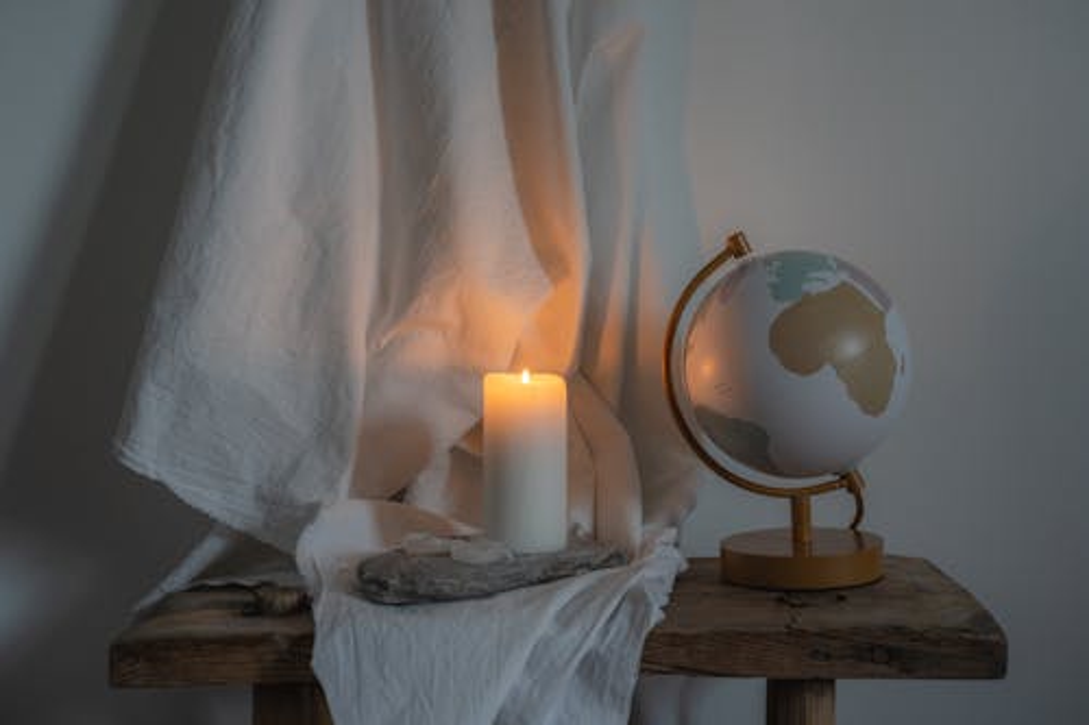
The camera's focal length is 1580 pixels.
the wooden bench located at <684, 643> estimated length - 0.7m
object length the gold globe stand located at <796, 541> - 0.3m
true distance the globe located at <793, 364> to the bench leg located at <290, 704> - 0.5m
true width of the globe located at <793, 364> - 0.2m
